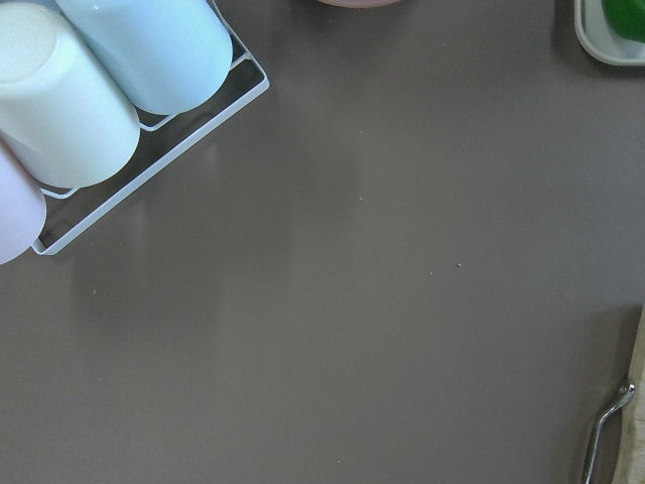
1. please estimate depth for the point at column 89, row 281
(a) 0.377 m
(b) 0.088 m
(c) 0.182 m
(a)
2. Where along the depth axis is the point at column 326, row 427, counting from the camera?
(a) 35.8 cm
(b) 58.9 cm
(a)
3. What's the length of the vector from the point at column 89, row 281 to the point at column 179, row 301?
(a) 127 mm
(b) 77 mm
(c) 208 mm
(b)
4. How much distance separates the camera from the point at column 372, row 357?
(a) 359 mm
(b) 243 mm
(a)
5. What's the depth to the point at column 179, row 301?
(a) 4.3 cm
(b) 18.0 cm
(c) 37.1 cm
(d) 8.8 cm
(c)
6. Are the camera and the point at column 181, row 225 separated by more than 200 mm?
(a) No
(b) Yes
(b)
